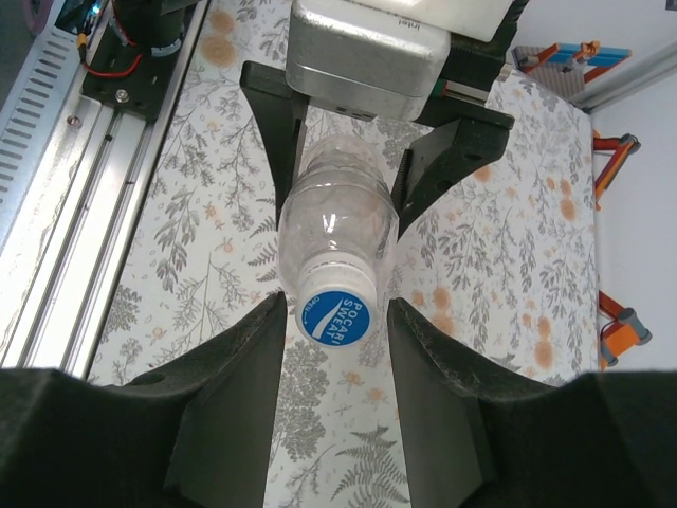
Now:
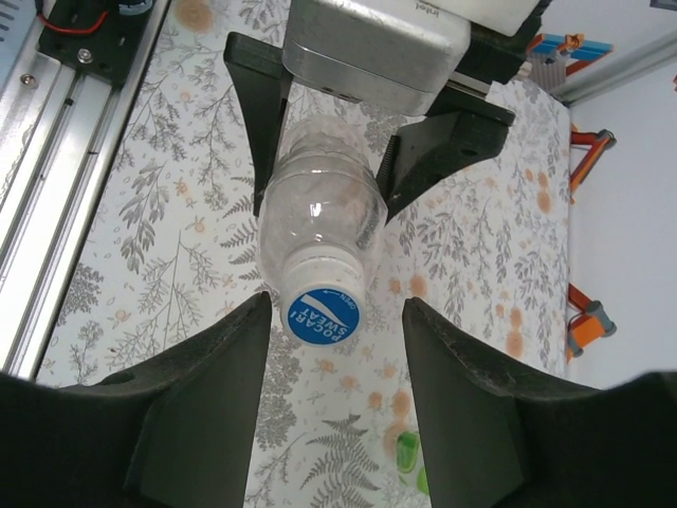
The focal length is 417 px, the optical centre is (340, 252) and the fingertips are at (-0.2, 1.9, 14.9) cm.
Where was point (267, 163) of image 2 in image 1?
[285, 181]
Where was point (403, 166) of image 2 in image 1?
[414, 176]
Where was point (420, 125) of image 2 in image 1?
[428, 136]
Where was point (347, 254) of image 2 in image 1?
[358, 259]
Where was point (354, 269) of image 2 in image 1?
[366, 274]
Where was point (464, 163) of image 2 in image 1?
[471, 168]
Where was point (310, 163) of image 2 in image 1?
[324, 177]
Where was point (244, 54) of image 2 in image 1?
[258, 79]
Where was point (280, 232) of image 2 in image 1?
[297, 241]
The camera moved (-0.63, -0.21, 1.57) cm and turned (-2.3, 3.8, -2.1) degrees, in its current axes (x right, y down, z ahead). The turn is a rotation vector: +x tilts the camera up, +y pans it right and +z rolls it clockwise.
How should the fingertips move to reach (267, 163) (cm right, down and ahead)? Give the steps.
Same point in image 1: (285, 181)
Lens distortion: small
Without the rotation = (285, 181) rotated by (2.3, -3.8, 2.1) degrees = (259, 160)
Parallax in x = 259 − 267 = -8 px, too small to triangulate
Depth ≈ 20.8 cm
Right of the camera = (x − centre x) × depth / focal length = (267 − 340) × 20.8 / 417 = -3.6 cm
Down from the camera = (y − centre y) × depth / focal length = (163 − 252) × 20.8 / 417 = -4.4 cm
From the fingertips = (right, down, depth) − fingertips = (-3.6, -4.4, 20.8) − (-0.2, 1.9, 14.9) = (-3.4, -6.3, 5.9) cm
Would the fingertips close on that exact spot? no
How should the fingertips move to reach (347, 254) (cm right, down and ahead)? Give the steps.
Same point in image 1: (358, 259)
Lens distortion: small
Without the rotation = (358, 259) rotated by (2.3, -3.8, 2.1) degrees = (330, 242)
Parallax in x = 330 − 347 = -17 px
Pixels from centre = 330 − 340 = -10 px
Depth = (focal length × move right − pixels from centre × move ahead) / parallax = (417 × (-0.63) − (-10) × 1.57) / (-17) = (-262.71 − (-15.7)) / (-17) = -247.01 / (-17) = 14.5 cm
Right of the camera = (x − centre x) × depth / focal length = (347 − 340) × 14.5 / 417 = 0.2 cm
Down from the camera = (y − centre y) × depth / focal length = (254 − 252) × 14.5 / 417 = 0.1 cm
From the fingertips = (right, down, depth) − fingertips = (0.2, 0.1, 14.5) − (-0.2, 1.9, 14.9) = (0.4, -1.8, -0.4) cm
Would the fingertips close on that exact spot? maybe
